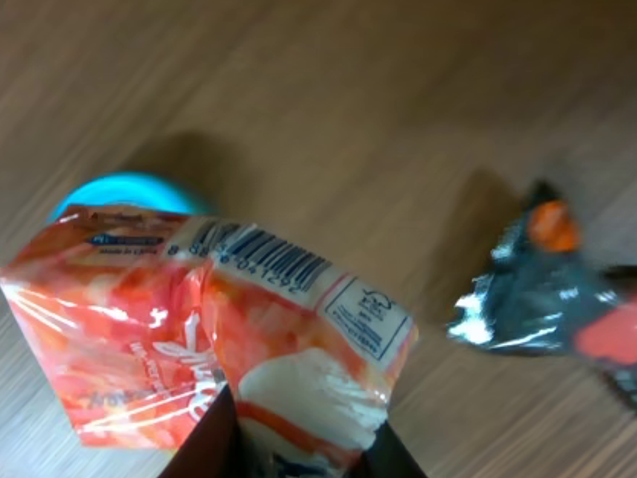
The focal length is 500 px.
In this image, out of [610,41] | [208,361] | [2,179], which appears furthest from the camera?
[2,179]

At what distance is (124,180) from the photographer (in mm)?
202

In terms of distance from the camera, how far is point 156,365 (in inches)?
3.47

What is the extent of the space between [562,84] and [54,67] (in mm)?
238

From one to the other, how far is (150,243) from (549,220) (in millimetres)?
170

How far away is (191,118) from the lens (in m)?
0.231

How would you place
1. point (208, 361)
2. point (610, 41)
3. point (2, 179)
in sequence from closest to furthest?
point (208, 361) → point (610, 41) → point (2, 179)

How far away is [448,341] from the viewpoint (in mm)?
236

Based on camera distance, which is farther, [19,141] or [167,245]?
[19,141]

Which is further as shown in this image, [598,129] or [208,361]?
[598,129]

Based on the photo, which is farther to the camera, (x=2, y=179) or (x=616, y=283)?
(x=2, y=179)

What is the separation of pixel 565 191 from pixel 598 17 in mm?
77

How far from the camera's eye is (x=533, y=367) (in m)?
0.236

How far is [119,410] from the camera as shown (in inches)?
3.86

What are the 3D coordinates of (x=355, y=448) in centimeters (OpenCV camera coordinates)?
(0.5, 2.8, 6.8)

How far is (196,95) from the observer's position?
230mm

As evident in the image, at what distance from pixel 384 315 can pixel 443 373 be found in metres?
0.178

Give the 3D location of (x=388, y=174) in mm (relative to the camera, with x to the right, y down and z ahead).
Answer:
(32, -30, 229)

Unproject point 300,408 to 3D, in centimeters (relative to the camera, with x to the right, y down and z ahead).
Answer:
(-0.2, 2.2, 6.6)

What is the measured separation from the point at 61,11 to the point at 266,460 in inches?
9.55

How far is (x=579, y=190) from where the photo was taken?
22.6cm

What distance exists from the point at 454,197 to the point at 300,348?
0.178 meters

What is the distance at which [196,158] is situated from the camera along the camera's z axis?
23.3 cm
